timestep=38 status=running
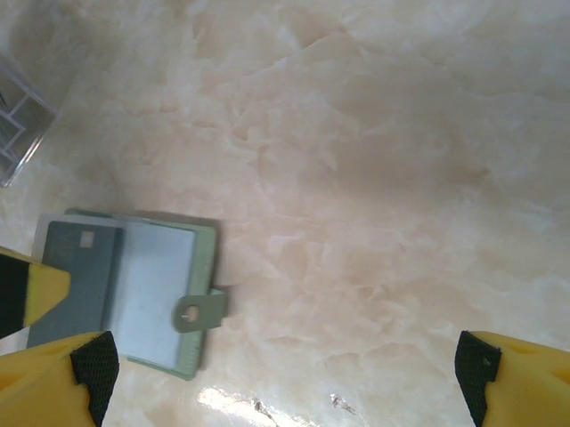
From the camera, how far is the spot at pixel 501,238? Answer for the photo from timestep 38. 18.6 cm
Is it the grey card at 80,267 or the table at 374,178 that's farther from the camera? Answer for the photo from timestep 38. the grey card
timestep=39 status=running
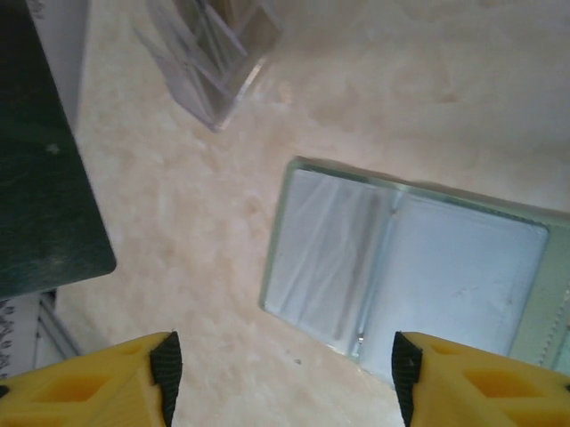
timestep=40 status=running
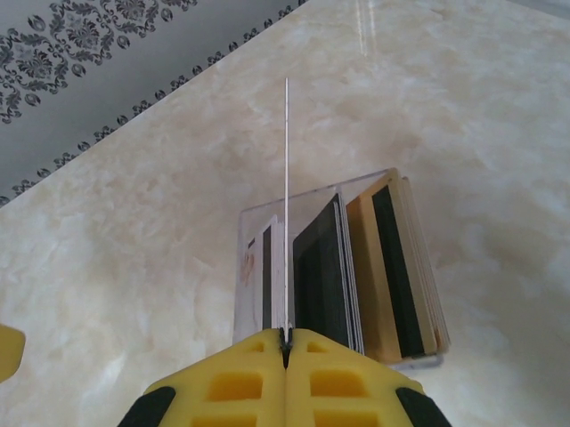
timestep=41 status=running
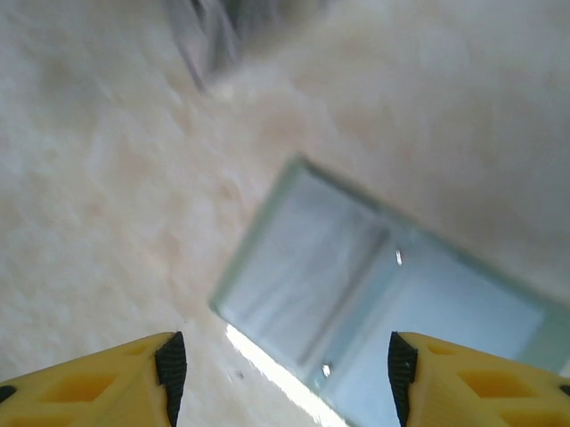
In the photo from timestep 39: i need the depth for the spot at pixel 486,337 15.3 cm
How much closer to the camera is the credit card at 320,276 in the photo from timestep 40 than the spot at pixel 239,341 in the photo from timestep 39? 7.8 cm
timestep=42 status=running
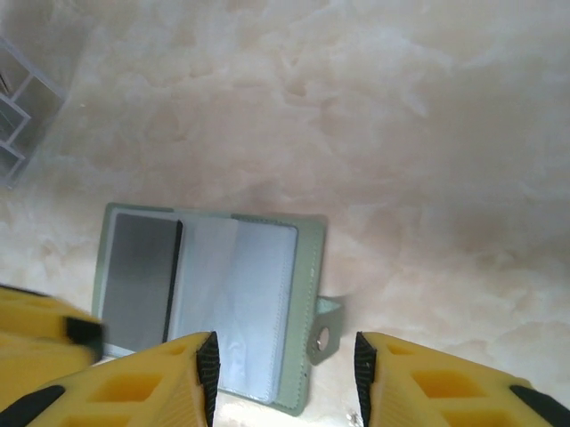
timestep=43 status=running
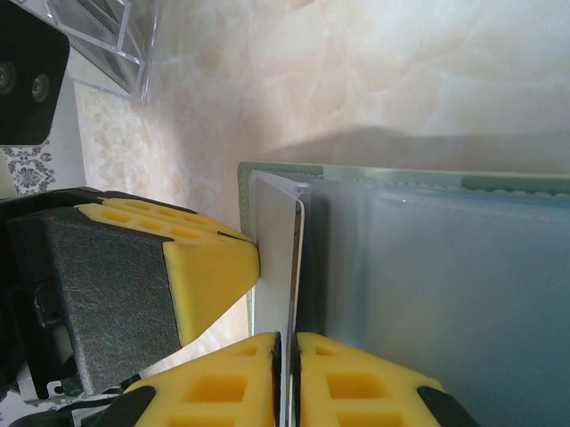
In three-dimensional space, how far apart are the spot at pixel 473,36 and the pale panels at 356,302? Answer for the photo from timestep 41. 14.9 cm
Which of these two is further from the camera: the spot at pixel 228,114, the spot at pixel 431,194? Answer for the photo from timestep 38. the spot at pixel 228,114
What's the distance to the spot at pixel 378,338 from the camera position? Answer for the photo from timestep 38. 20.3 cm
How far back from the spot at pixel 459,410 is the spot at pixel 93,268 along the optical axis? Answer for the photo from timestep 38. 7.9 cm
